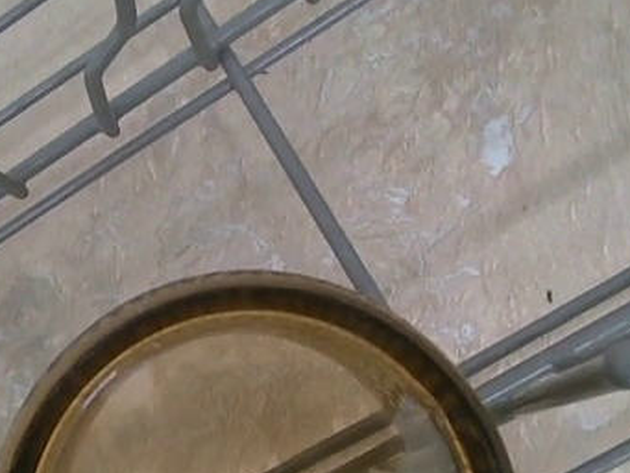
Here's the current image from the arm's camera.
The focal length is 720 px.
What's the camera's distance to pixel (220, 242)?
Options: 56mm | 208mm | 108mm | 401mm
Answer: 208mm
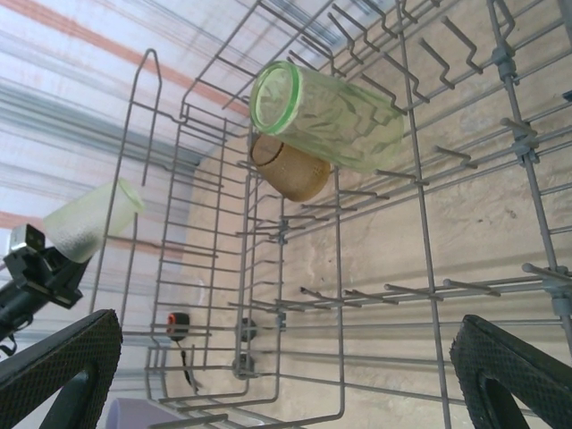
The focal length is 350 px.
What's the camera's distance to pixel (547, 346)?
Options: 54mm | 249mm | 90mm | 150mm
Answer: 249mm
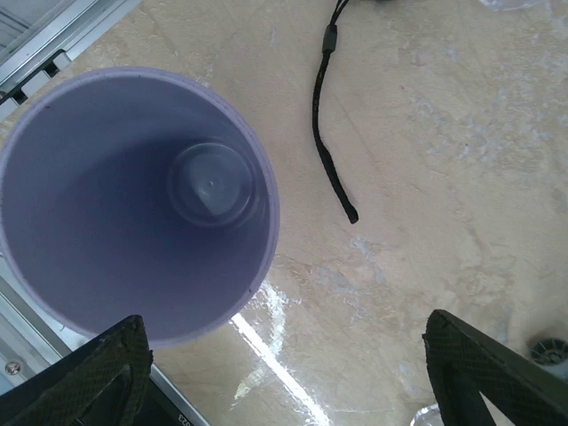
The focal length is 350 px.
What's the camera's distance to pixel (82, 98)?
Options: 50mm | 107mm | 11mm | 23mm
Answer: 107mm
